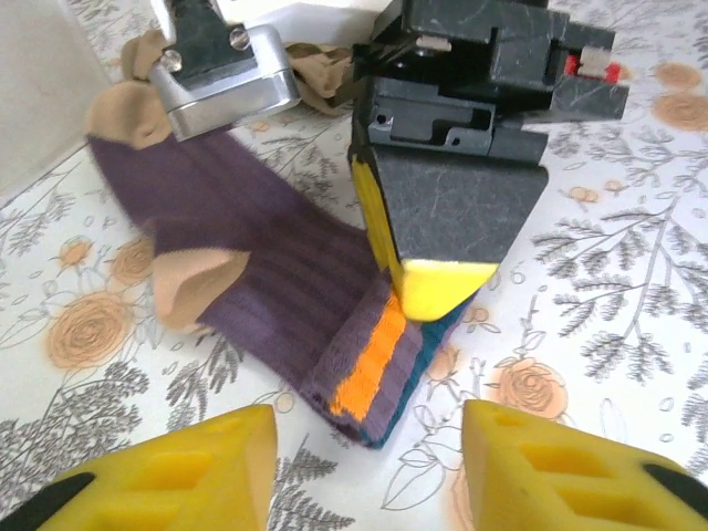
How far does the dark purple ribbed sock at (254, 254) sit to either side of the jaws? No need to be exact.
2 inches to the left

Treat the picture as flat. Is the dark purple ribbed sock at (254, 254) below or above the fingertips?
above

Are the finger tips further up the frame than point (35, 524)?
yes

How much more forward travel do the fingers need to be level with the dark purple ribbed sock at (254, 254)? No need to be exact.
5 inches

